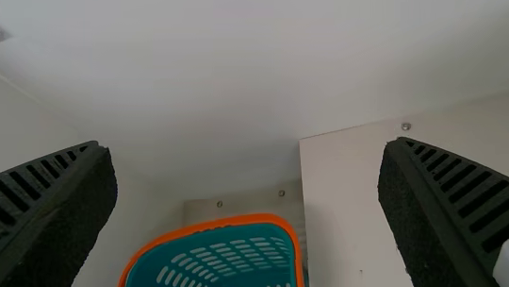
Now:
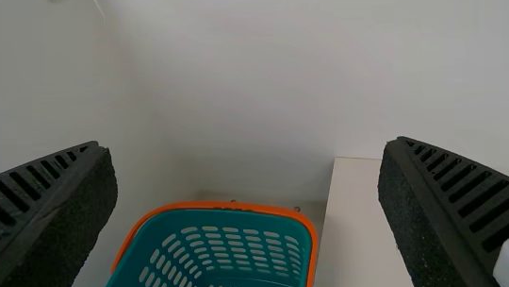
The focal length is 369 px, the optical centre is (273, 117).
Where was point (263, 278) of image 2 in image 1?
[267, 273]
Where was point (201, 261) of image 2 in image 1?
[202, 277]
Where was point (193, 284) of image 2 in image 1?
out of view
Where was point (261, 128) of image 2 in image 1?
[217, 136]
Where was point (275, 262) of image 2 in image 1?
[272, 259]
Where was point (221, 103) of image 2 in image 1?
[167, 126]
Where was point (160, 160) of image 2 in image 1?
[131, 195]
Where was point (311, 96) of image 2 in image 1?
[252, 95]
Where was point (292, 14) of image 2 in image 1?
[198, 27]
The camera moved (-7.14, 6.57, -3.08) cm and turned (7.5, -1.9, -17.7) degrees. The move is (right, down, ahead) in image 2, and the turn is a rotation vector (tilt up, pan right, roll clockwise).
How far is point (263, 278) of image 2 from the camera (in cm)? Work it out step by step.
Match in image 1: (267, 273)
Lens distortion: small
With the camera's turn undone = (267, 273) rotated by (-7.5, 1.9, 17.7) degrees = (221, 324)
Disparity in y = 324 - 278 = 46 px
Pixels from centre = 324 - 117 = 207 px
Depth = (focal length * move down - pixels from centre * move ahead) / disparity = (369 * 6.57 - 207 * (-3.08)) / 46 = (2424.33 - (-637.56)) / 46 = 3061.89 / 46 = 66.6 cm
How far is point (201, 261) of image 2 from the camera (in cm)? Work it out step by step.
Match in image 1: (202, 277)
Lens distortion: small
With the camera's turn undone = (202, 277) rotated by (-7.5, 1.9, 17.7) degrees = (155, 306)
Disparity in x = 155 - 201 = -46 px
Pixels from centre = 155 - 273 = -118 px
Depth = (focal length * move right - pixels from centre * move ahead) / disparity = (369 * (-7.14) - (-118) * (-3.08)) / (-46) = (-2634.66 - 363.44) / (-46) = -2998.1 / (-46) = 65.2 cm
